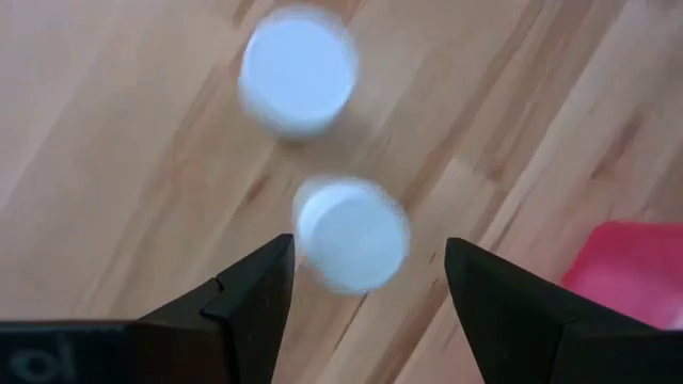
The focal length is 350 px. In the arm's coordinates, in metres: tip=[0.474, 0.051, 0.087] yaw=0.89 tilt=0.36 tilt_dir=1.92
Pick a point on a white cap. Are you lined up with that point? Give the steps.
White cap: pixel (300, 62)
Spot straight below the gripper: (366, 248)
Gap right in the picture ~ -0.023 m
Gap up in the picture ~ 0.061 m
Picture right, in the arm's axes = (cos(yaw), sin(yaw)) = (cos(0.89), sin(0.89)) = (0.629, 0.777)
Picture up, in the arm's axes = (-sin(yaw), cos(yaw)) = (-0.777, 0.629)
Move = gap right * picture right + gap up * picture up = -0.023 * (0.629, 0.777) + 0.061 * (-0.777, 0.629) = (-0.062, 0.020) m
New position = tip + move = (0.474, 0.051) + (-0.062, 0.020) = (0.412, 0.071) m
Length of the move = sqrt((-0.062)**2 + 0.020**2) = 0.065 m
Lined up (within 0.02 m)? 0.065 >= 0.02, so no
